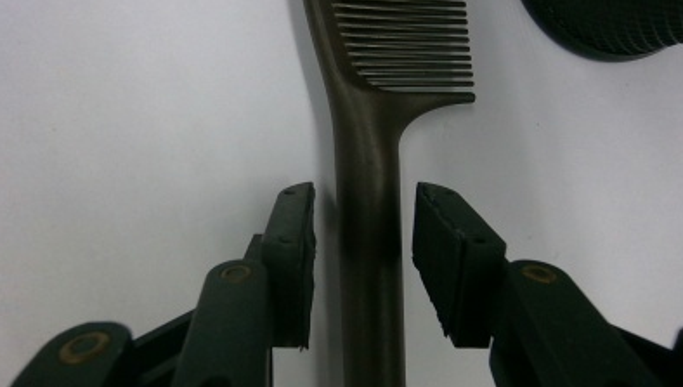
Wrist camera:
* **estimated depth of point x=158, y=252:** 11 cm
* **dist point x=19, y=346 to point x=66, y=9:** 10 cm
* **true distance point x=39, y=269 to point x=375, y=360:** 10 cm
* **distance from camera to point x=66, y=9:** 10 cm
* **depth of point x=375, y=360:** 11 cm
